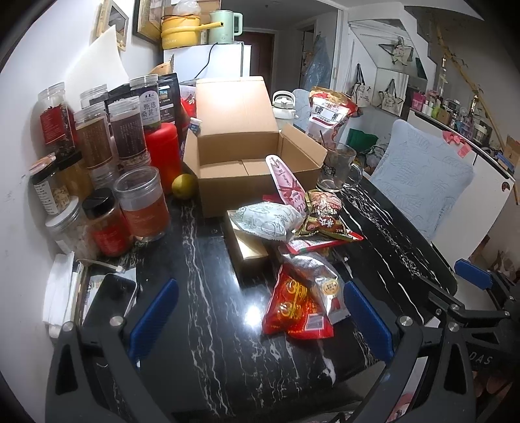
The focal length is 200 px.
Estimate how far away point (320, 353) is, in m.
0.20
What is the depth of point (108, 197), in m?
0.24
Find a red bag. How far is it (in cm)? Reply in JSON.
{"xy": [293, 312], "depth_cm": 21.6}
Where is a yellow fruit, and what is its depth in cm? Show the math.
Pixel: (185, 184)
Endpoints: (184, 173), (184, 199)
Size in pixels = 199 - 173 = 26 px
True size ≈ 5.4 cm
Distance from the camera = focal length * true size / size in pixels = 200 * 5.4 / 26 = 41.5 cm
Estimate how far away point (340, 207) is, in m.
0.28
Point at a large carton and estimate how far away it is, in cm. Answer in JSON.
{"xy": [239, 129], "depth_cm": 51.0}
